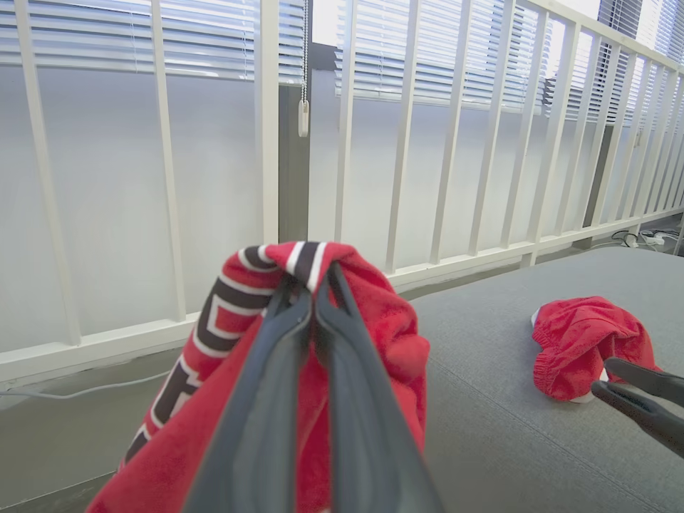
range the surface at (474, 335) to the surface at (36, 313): 36 in
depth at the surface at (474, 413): 19 in
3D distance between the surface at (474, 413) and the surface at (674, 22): 120 in
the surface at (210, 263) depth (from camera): 36 in
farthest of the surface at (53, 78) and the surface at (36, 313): the surface at (36, 313)
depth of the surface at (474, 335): 23 in
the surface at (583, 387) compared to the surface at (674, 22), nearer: the surface at (583, 387)
